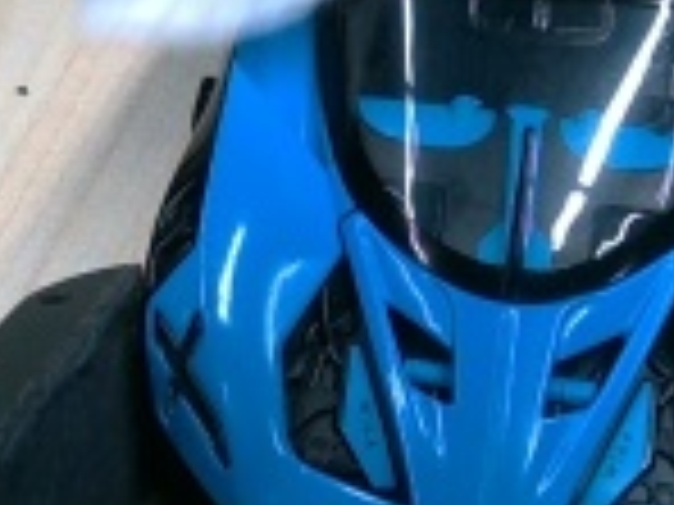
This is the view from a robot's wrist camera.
Measure the straight-line distance from pixel x=47, y=152 to pixel x=179, y=188. Answer in cm.
4.6 cm
From where this photo was taken, how far away is pixel x=644, y=434? Answer in cm.
7.7 cm
the camera and pixel x=662, y=188 less than 20 cm apart?
yes
Out of pixel x=179, y=188 and pixel x=47, y=152, which one is the farther away?
pixel x=47, y=152
